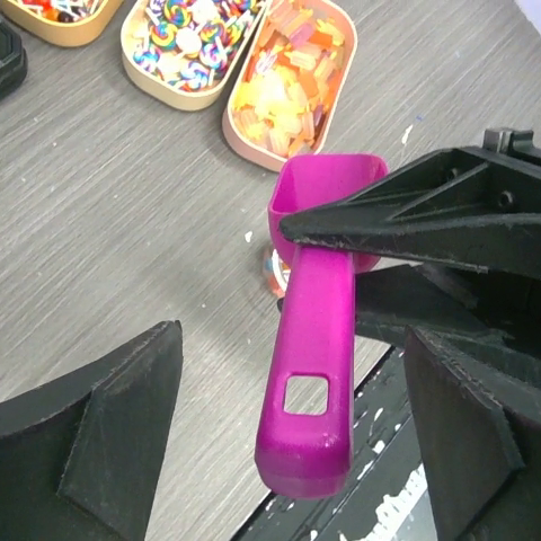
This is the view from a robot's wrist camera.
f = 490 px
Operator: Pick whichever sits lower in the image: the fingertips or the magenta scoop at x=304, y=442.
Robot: The magenta scoop at x=304, y=442 is lower in the image.
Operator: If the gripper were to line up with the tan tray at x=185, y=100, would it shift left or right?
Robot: That's left.
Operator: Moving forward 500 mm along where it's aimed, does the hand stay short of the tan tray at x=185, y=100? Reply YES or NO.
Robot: NO
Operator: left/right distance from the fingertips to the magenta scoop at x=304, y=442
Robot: It's 4 mm to the right.
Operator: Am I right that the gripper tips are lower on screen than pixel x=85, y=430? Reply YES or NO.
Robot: NO.
